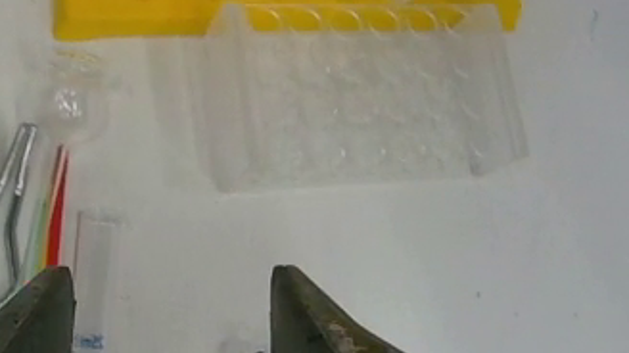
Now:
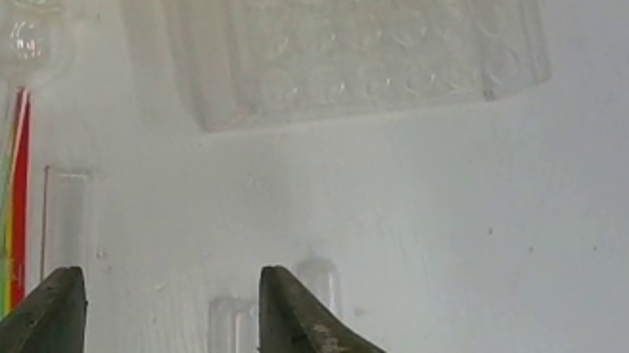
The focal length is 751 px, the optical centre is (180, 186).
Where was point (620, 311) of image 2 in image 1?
out of view
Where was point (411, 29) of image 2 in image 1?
[405, 110]
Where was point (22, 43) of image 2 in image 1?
[64, 105]
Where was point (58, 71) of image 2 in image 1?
[93, 132]
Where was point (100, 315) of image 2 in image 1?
[120, 349]
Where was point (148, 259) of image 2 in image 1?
[166, 301]
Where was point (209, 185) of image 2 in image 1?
[223, 238]
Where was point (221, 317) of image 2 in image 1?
out of view
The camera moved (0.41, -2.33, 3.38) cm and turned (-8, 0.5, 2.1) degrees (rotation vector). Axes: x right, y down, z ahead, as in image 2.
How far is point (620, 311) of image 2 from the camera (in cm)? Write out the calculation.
Match in image 1: out of view, so can't triangulate
Depth by eye ≈ 32.7 cm
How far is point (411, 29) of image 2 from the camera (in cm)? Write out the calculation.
Match in image 1: (405, 110)
Lens distortion: small
Corrected for the turn = (405, 110) rotated by (8, -0.5, -2.1) degrees = (398, -6)
Disparity in y = -6 − 29 = -35 px
Pixels from centre = -6 − 186 = -192 px
Depth = (focal length × move down − pixels from centre × move ahead) / disparity = (751 × (-2.33) − (-192) × 3.38) / (-35) = (-1749.83 − (-648.96)) / (-35) = -1100.87 / (-35) = 31.5 cm
